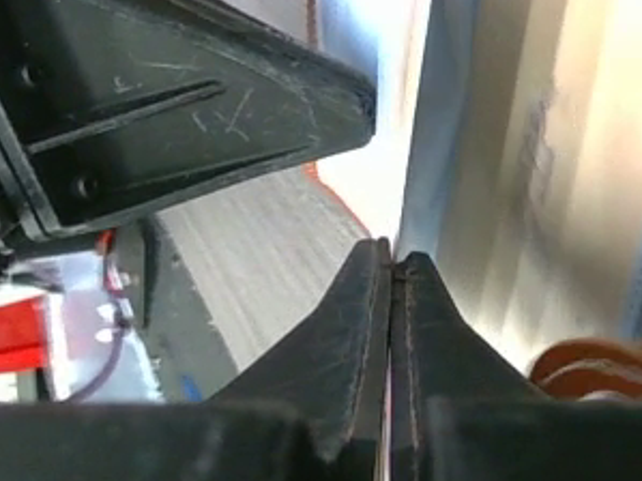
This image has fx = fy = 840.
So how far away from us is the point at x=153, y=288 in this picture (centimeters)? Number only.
49
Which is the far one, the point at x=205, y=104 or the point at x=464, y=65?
point at x=205, y=104
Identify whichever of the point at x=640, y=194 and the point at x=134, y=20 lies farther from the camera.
point at x=134, y=20
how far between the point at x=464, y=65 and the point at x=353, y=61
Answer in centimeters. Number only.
5
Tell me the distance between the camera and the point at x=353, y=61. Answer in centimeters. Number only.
20
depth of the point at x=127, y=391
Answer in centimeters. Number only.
57
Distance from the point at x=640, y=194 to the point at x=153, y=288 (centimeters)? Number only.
40
